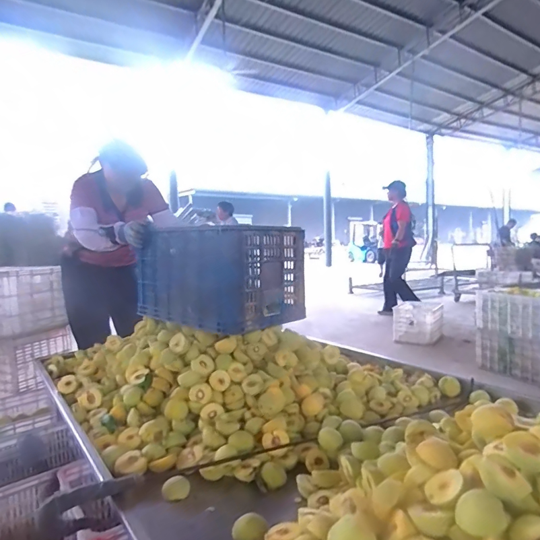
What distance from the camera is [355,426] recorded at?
1035mm

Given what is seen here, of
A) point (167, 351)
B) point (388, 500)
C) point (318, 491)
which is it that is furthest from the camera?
point (167, 351)

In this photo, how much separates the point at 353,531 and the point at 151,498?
46.0 centimetres

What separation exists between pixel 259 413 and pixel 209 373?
0.585 feet

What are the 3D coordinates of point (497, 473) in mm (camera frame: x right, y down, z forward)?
(287, 257, 510)

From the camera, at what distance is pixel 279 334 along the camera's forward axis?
1.398 metres

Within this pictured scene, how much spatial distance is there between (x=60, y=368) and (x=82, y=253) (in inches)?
19.88

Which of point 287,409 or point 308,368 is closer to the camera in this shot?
point 287,409

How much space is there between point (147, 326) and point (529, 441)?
3.984 ft

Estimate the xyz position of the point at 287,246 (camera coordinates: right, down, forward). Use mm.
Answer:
(58, -78, 1352)

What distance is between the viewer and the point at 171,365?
1.205 metres

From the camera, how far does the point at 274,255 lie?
129.7 cm

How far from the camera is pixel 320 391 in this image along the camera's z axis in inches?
49.24

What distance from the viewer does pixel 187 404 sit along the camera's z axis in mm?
1112

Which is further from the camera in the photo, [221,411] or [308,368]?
[308,368]

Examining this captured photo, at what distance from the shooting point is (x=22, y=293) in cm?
181.7

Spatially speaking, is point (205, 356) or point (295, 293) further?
point (295, 293)

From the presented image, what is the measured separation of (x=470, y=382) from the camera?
132.6 cm

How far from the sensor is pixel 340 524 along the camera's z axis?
56.9cm

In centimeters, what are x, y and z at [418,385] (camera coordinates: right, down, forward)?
(50.1, 39.0, 136.3)

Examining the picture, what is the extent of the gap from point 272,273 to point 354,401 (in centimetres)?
46.2

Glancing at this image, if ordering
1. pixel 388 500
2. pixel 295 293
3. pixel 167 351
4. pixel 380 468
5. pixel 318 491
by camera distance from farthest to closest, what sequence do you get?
1. pixel 295 293
2. pixel 167 351
3. pixel 318 491
4. pixel 380 468
5. pixel 388 500

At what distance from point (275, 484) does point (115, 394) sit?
578 mm
